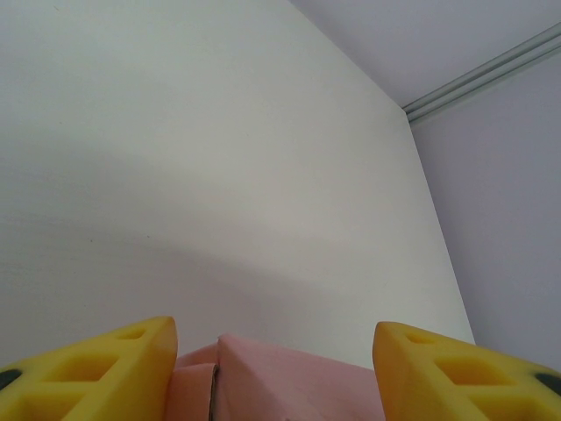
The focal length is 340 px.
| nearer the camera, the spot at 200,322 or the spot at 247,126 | The spot at 200,322. |
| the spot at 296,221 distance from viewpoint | 0.296 m. |
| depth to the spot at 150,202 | 0.197 m. |
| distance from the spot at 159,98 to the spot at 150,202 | 0.075 m. |
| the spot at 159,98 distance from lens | 0.227 m. |
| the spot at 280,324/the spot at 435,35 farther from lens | The spot at 435,35. |
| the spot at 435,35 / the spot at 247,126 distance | 0.484 m. |
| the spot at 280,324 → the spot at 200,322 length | 0.067 m. |
